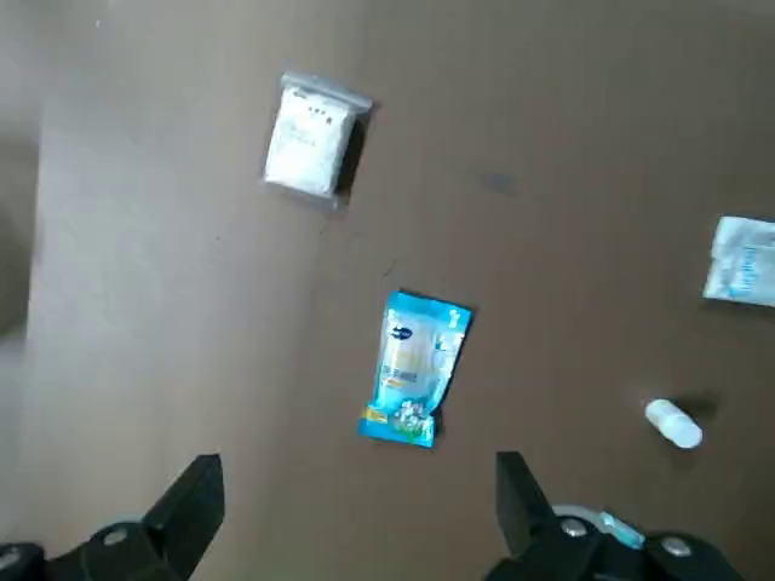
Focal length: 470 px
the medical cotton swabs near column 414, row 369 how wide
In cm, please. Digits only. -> 8.6
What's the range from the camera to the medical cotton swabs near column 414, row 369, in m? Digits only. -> 0.535
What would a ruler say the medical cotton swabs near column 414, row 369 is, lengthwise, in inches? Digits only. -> 7.0
